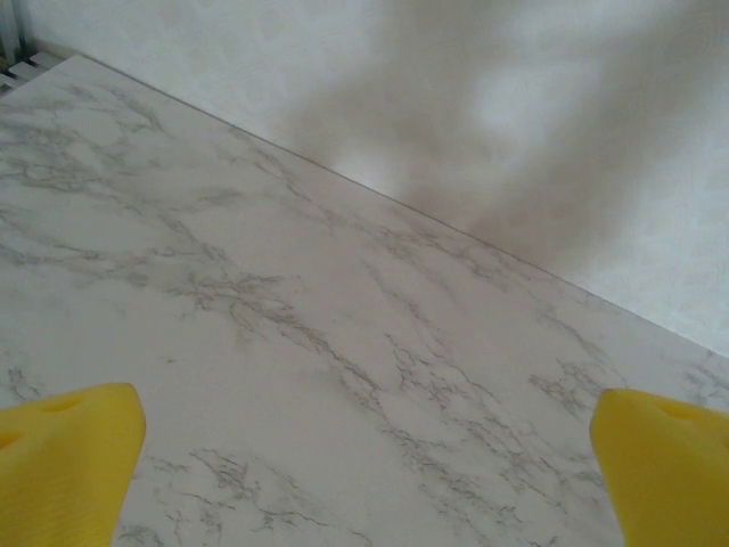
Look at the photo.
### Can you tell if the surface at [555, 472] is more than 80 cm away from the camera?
No

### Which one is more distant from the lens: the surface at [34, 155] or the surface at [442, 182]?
The surface at [442, 182], I'd say.

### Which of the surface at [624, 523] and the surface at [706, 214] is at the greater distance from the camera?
Probably the surface at [706, 214].

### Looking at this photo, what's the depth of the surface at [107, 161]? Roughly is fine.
Roughly 40 cm.

